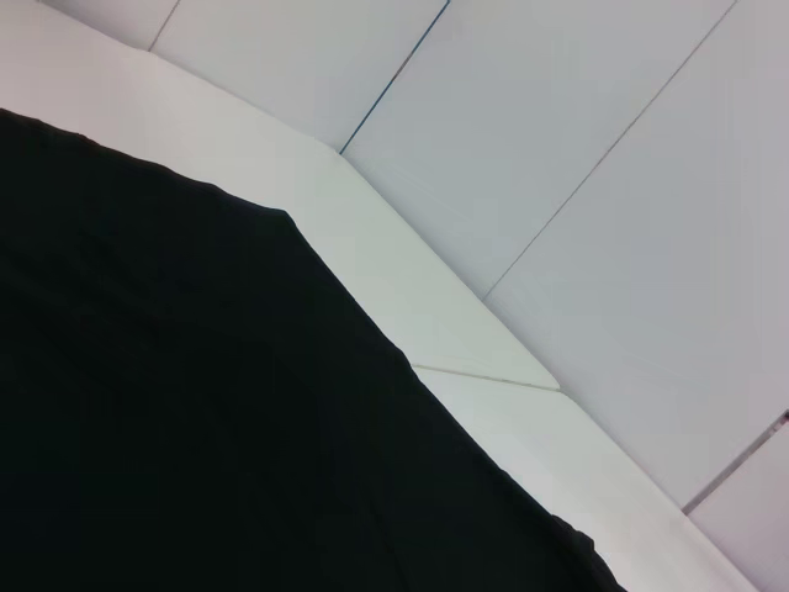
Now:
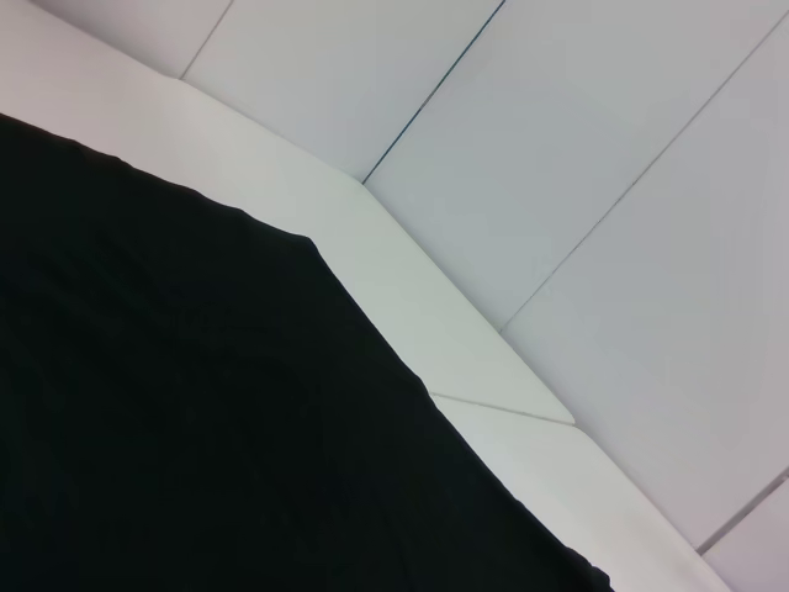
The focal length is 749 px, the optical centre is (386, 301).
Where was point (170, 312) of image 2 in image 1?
[141, 295]
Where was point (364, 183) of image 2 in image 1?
[341, 152]
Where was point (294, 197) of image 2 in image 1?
[269, 170]
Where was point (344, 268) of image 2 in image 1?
[323, 241]
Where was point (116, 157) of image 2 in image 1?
[79, 134]
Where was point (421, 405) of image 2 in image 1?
[403, 378]
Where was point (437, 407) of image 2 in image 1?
[419, 379]
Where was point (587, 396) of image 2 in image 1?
[571, 361]
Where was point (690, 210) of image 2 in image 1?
[671, 171]
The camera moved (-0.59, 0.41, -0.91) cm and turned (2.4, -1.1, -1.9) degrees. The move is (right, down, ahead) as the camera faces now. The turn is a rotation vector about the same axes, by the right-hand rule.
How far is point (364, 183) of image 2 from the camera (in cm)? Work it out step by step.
In image 1: (341, 152)
Lens distortion: small
Corrected for the turn = (341, 152) rotated by (-2.4, 1.1, 1.9) degrees = (360, 183)
Disparity in x = 360 − 364 = -4 px, too small to triangulate
Estimated depth ≈ 131.8 cm
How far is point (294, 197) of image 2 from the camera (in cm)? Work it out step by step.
In image 1: (269, 170)
Lens distortion: small
Corrected for the turn = (269, 170) rotated by (-2.4, 1.1, 1.9) degrees = (288, 199)
Disparity in x = 288 − 294 = -6 px, too small to triangulate
Estimated depth ≈ 92.3 cm
